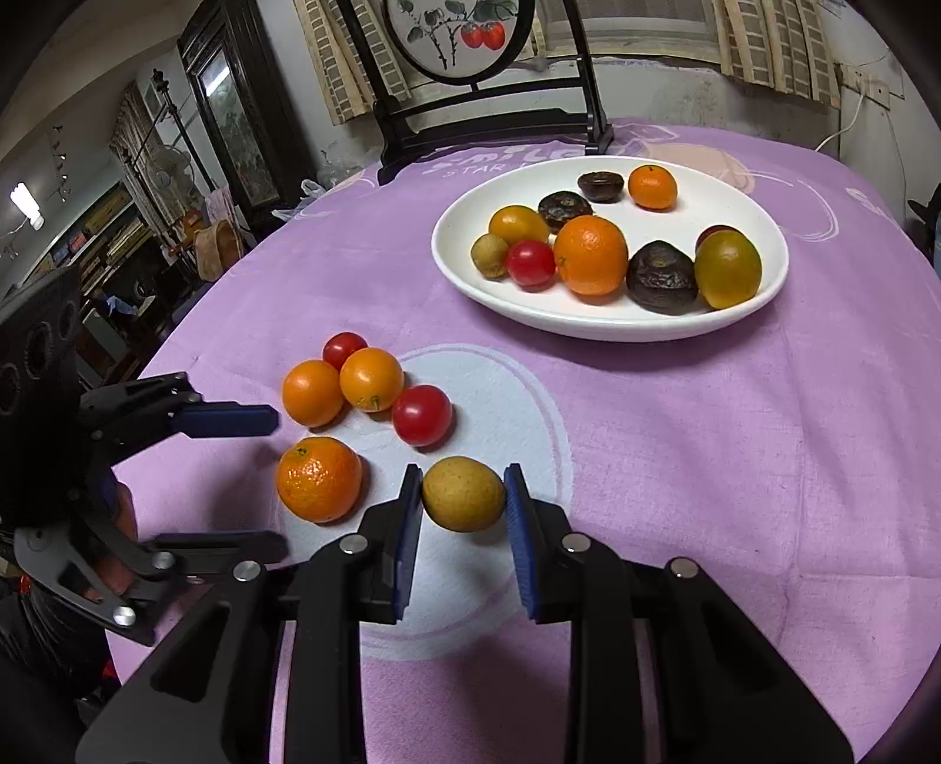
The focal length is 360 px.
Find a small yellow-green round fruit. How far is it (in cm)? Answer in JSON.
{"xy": [464, 493], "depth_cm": 10.6}
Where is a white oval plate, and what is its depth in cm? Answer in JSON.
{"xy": [758, 293], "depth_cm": 13.4}
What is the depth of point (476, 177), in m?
0.385
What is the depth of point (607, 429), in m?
0.153
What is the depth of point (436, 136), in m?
0.491
